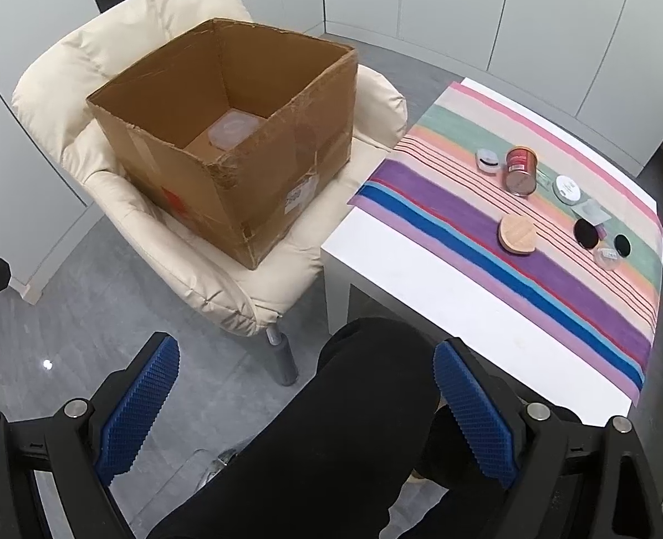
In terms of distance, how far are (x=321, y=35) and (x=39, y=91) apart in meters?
1.671

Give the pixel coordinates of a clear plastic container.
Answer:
(231,128)

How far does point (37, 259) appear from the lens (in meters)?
0.874

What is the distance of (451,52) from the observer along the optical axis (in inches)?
51.96

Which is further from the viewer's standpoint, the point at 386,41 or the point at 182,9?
the point at 386,41

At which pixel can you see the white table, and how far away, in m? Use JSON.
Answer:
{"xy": [413, 276], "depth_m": 0.459}

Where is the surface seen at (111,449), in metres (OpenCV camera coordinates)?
(-0.053, 0.046, 0.063)

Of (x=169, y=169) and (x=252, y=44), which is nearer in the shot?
(x=169, y=169)

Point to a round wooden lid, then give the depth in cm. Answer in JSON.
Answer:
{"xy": [517, 235], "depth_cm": 46.5}

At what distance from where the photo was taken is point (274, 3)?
1.328 metres

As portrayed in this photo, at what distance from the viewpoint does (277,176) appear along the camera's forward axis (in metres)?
0.404

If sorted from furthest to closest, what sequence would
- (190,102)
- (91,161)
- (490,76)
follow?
(490,76)
(190,102)
(91,161)

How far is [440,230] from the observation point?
0.488m

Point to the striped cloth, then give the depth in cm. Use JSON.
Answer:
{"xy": [574, 304], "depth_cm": 43.0}

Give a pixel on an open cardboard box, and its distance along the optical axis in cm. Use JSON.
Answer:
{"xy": [236, 160], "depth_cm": 32.5}

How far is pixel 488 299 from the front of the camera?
44.0 centimetres

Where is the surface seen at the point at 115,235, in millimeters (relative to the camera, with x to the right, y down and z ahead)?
(-783, -112, 1059)

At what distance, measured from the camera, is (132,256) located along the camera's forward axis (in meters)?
1.022

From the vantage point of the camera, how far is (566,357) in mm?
397

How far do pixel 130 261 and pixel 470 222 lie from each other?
103.6cm

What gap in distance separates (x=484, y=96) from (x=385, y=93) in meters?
0.274

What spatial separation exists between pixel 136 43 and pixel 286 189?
18.63 inches

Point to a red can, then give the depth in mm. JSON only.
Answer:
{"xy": [521, 169], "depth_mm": 473}
